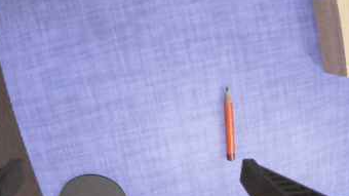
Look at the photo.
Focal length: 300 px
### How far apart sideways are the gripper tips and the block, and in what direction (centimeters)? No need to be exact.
26 centimeters right

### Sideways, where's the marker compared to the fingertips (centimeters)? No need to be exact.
12 centimeters right

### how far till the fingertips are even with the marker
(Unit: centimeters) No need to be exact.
approximately 22 centimeters

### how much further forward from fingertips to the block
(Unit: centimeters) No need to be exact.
approximately 19 centimeters

